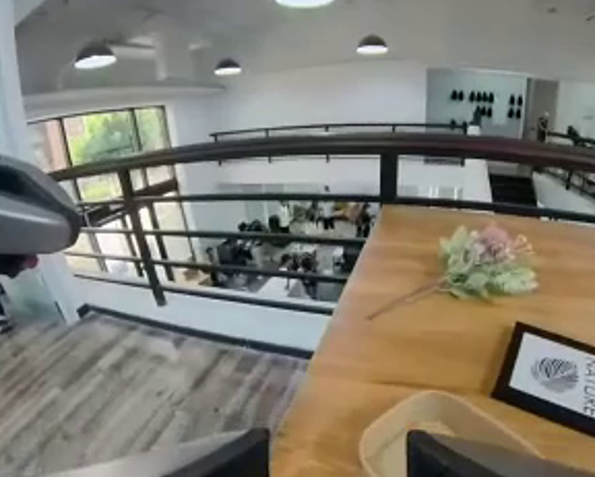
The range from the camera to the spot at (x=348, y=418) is 0.284 metres.
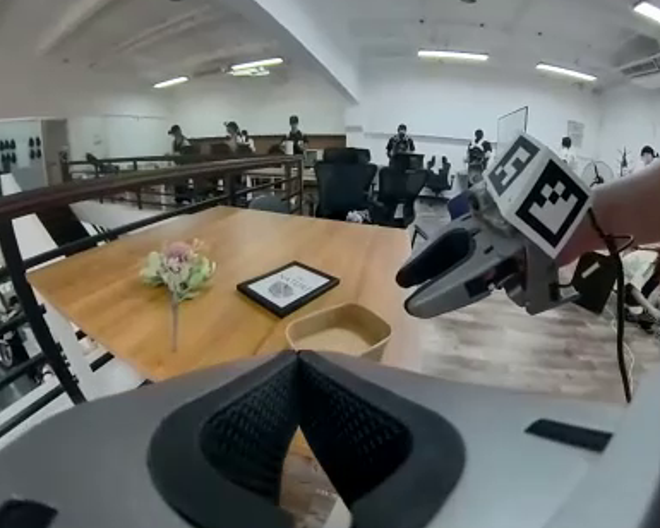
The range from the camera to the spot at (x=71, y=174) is 3.555 metres.
